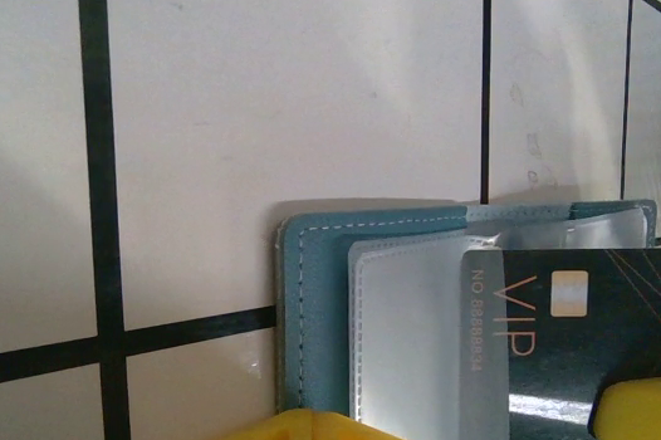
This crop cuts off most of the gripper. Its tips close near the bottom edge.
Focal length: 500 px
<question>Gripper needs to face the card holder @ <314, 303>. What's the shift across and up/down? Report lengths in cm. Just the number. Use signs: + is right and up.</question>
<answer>(0.1, 2.5)</answer>
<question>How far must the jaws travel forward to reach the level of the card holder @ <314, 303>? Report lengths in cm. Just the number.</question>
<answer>0.7</answer>
